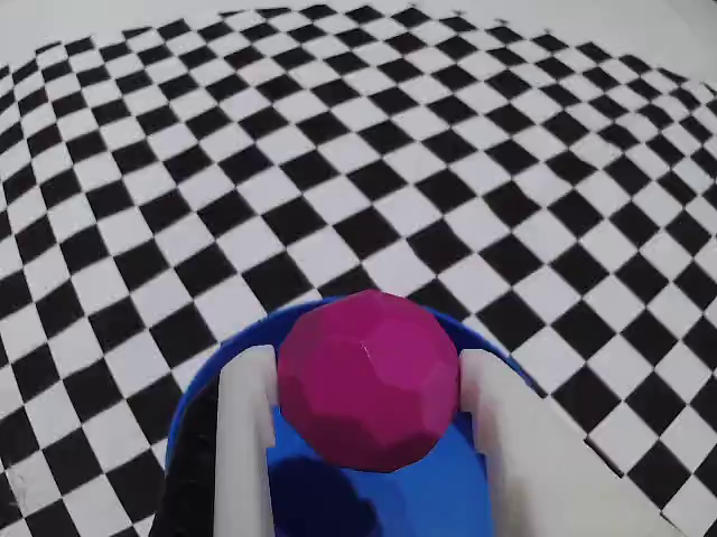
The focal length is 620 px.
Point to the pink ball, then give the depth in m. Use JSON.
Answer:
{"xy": [369, 379], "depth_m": 0.109}

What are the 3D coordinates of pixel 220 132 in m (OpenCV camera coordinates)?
(-0.083, -0.060, 0.265)

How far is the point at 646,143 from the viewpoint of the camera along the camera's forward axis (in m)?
0.29

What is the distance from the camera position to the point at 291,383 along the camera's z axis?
4.58 inches

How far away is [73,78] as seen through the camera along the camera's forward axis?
0.28 m

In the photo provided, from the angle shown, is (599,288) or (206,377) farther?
(599,288)

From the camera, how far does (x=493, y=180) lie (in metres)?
0.26

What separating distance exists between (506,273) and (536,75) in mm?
139

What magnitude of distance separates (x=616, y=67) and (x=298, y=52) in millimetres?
186

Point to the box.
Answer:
(193, 394)

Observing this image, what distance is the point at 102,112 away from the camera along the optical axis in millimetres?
268

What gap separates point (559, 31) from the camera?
35.0 cm

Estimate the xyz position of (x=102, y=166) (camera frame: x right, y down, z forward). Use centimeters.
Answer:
(-13.7, -4.5, 24.6)

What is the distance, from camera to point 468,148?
0.27 m

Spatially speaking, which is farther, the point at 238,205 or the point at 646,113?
the point at 646,113

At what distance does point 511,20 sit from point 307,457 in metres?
0.29

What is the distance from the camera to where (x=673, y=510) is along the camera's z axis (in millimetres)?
175

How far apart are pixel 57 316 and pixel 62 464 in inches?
2.42
